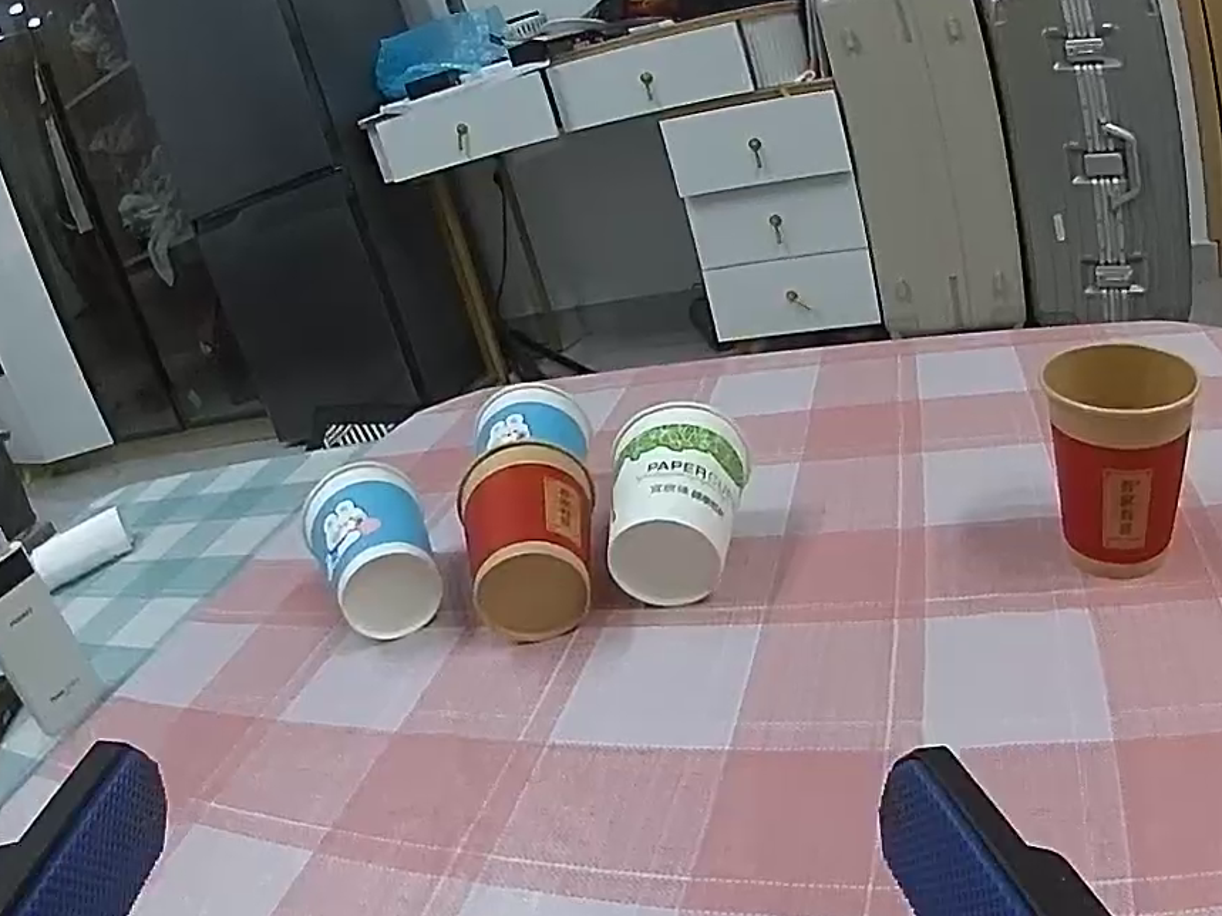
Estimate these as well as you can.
### Given the location of the blue cup near <373, 551>, what camera-frame translation (left/right, up/down, forward/back) would bring the red cup near <527, 544> to it? (Unit: mm) Use signs: + is right and down and forward.
(-77, +5, +40)

### Look at the white-and-green cup near <676, 501>: is the blue cup near <373, 551> to its left or its right in the photo?
left

### Is the blue cup near <373, 551> too wide for gripper fingers that max out at 100 millimetres?
No.

### Is the white-and-green cup near <676, 501> less broad than 150 millimetres?
Yes.

